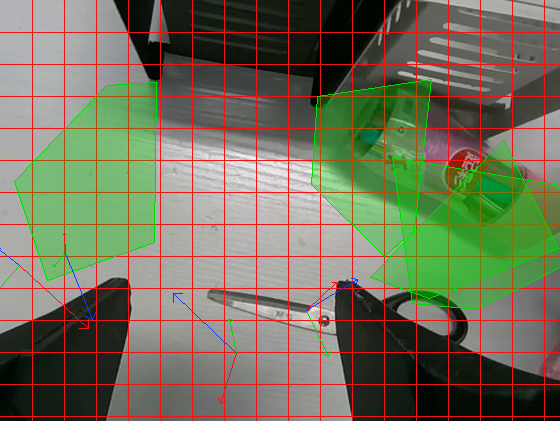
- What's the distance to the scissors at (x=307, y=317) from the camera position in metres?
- 0.276 m
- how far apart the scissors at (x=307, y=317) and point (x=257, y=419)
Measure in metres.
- 0.070 m
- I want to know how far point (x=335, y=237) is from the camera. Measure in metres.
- 0.284 m
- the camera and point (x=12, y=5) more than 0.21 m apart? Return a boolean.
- True
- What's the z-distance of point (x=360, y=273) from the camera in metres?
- 0.284 m
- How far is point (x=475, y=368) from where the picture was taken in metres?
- 0.076 m
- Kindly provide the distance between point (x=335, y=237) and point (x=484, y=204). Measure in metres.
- 0.084 m
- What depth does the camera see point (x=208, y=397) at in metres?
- 0.268 m
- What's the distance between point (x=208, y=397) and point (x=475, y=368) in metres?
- 0.224 m
